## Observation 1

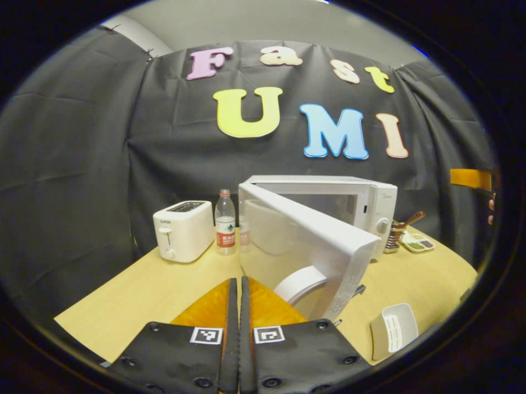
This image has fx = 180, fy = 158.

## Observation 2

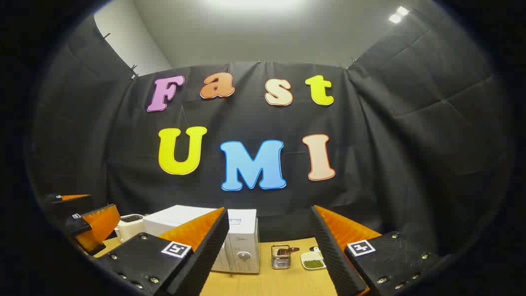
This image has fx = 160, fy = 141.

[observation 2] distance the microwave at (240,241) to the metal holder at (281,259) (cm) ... 20.0
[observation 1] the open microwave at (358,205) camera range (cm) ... 42.9
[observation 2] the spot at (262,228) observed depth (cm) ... 72.1
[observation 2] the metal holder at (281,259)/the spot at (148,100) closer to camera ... metal holder at (281,259)
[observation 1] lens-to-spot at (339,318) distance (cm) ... 26.3
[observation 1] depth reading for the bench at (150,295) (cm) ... 29.7
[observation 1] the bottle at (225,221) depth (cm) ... 55.4
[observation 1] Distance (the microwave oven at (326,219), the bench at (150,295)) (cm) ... 43.5
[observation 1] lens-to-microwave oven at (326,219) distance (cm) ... 16.2
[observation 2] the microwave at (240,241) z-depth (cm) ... 40.3
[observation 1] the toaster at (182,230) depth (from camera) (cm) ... 45.6
